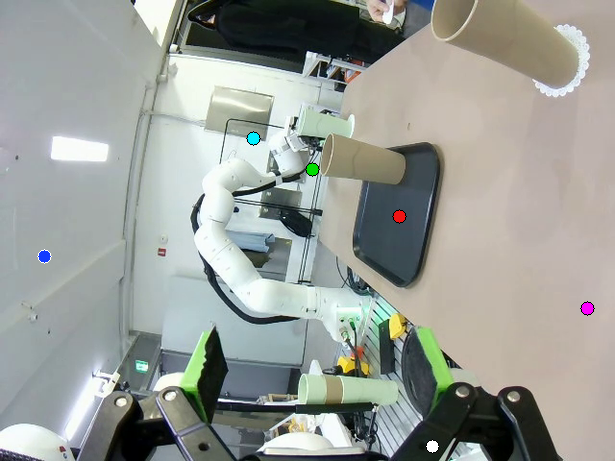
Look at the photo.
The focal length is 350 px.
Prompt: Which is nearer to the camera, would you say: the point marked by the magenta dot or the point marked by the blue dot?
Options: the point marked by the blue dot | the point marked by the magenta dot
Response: the point marked by the magenta dot

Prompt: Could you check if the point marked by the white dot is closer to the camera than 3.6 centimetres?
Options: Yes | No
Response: No

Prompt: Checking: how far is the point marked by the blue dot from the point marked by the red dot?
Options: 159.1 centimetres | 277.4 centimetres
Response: 277.4 centimetres

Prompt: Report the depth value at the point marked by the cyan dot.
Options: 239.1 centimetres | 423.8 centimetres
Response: 423.8 centimetres

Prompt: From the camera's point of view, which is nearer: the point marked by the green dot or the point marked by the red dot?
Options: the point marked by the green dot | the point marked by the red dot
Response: the point marked by the red dot

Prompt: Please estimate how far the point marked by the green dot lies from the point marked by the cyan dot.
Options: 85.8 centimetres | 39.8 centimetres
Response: 85.8 centimetres

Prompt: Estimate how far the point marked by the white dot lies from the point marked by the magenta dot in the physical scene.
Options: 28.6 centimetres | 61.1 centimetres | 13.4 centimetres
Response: 28.6 centimetres

